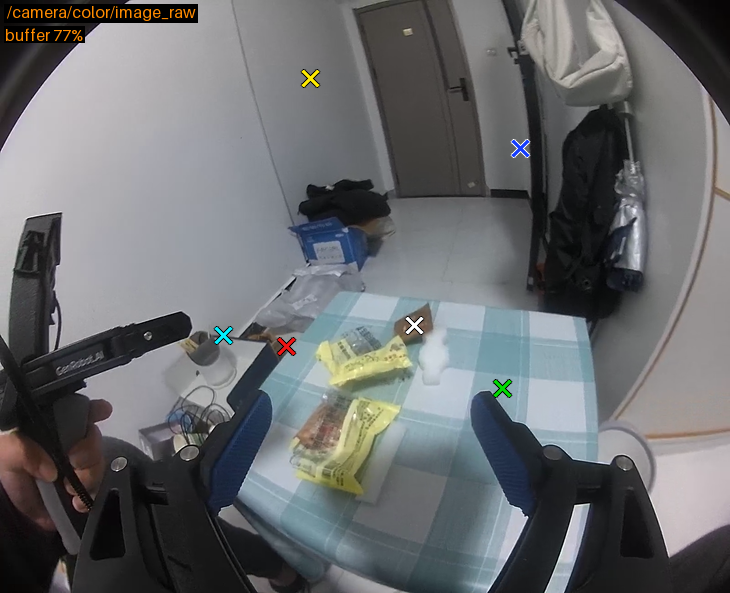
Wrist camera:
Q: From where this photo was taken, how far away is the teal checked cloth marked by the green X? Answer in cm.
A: 30.3
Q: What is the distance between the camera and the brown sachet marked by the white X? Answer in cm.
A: 39.4
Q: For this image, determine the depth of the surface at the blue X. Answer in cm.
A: 178.7
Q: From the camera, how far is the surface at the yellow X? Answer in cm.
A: 126.6
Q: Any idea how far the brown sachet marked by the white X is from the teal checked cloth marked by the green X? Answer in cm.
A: 15.1
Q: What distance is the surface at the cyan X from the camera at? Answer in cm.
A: 104.0
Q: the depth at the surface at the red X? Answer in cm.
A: 110.7
